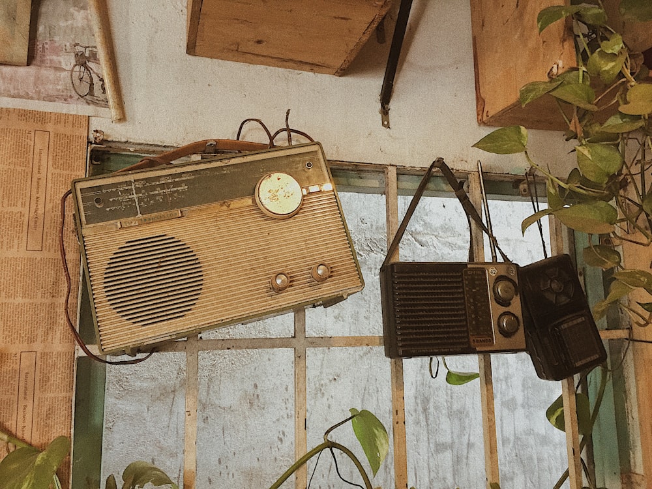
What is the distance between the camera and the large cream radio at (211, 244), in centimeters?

I'd say 63.3 centimeters.

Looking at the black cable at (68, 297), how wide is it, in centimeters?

Best guess: 0.6 centimeters.

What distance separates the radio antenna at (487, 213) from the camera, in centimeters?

82.3 centimeters from the camera.

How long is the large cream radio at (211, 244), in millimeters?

That's around 250 millimeters.

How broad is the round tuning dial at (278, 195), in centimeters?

4.8 centimeters or so.

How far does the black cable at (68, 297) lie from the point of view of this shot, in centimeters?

68.5 centimeters or so.

